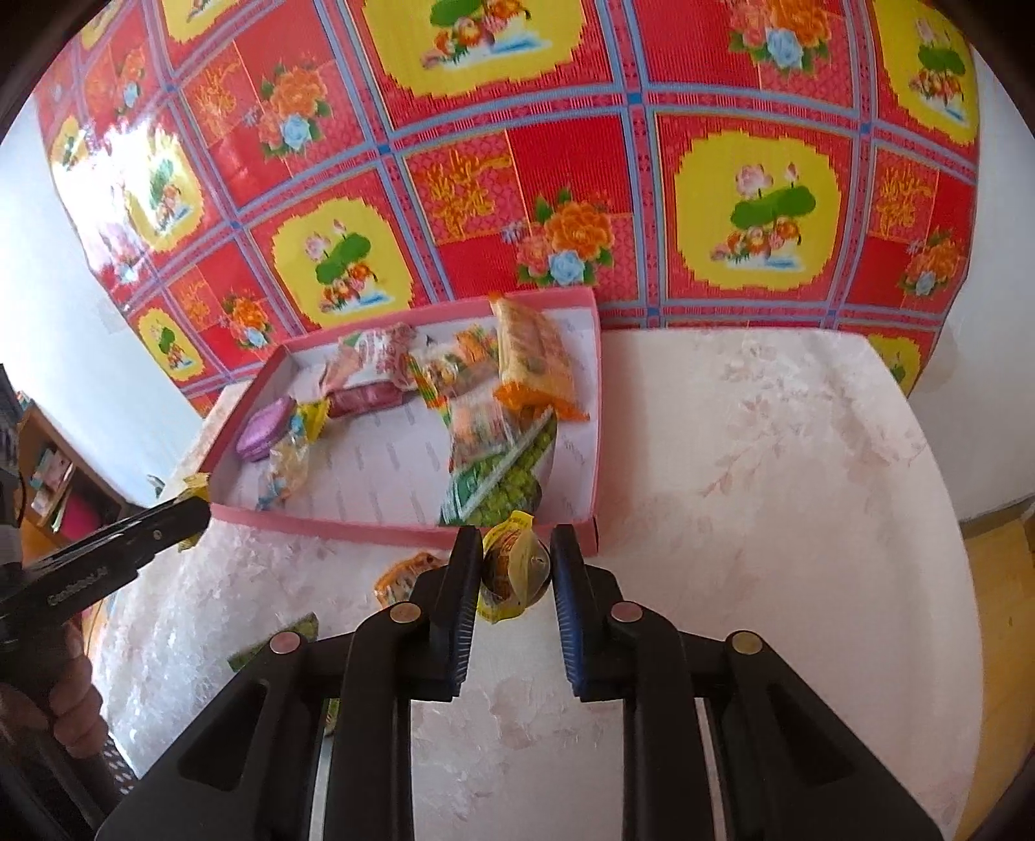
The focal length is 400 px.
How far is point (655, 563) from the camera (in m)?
0.156
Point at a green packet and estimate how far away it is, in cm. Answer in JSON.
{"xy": [504, 483], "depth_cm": 14.7}
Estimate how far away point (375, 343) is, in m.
0.261
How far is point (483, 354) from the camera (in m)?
0.236
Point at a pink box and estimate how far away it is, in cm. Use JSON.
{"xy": [379, 477], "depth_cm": 22.1}
